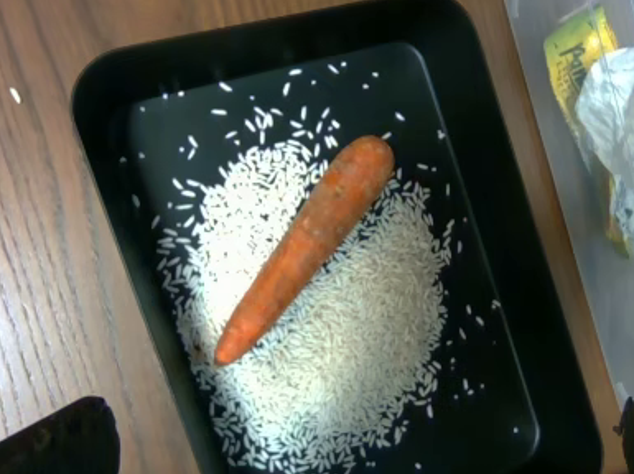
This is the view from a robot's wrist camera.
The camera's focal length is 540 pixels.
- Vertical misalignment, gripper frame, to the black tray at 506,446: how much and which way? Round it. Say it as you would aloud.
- Down: seventeen centimetres
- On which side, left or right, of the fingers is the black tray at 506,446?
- Right
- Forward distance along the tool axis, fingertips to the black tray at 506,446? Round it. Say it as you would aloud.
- Fifteen centimetres
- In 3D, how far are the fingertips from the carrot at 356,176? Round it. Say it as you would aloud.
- Seventeen centimetres
